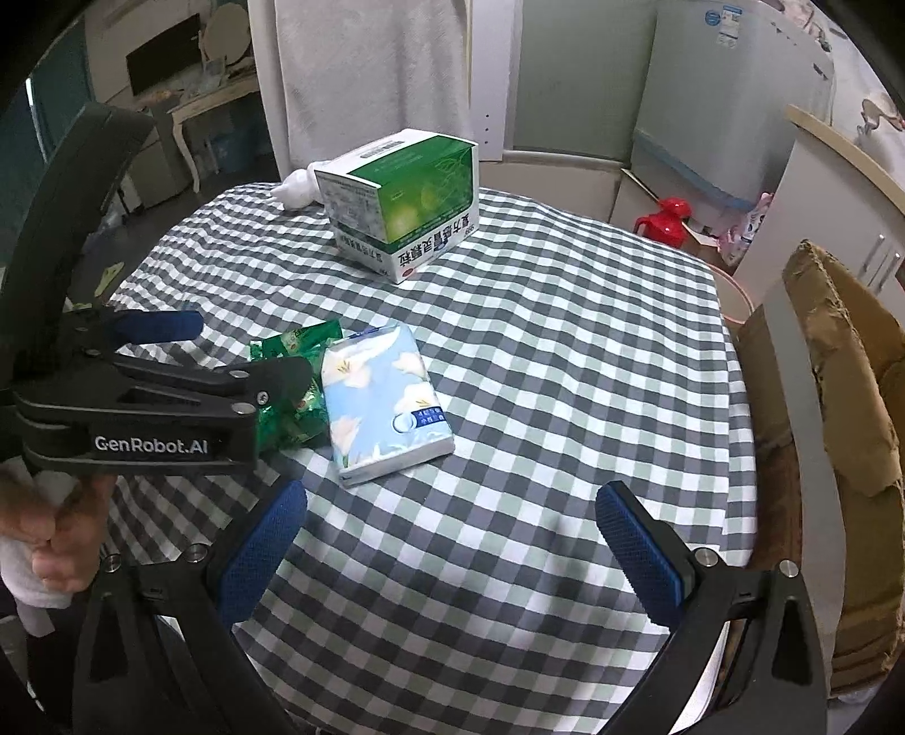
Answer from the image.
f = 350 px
<question>Scanning the image like a line of Arabic text, which would you come to first, the tissue pack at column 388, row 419 or the red kettle?</question>
<answer>the red kettle</answer>
<question>To start with the leftmost of the two items in the image, which should the arm pick up, the tissue pack or the red kettle?</question>
<answer>the tissue pack</answer>
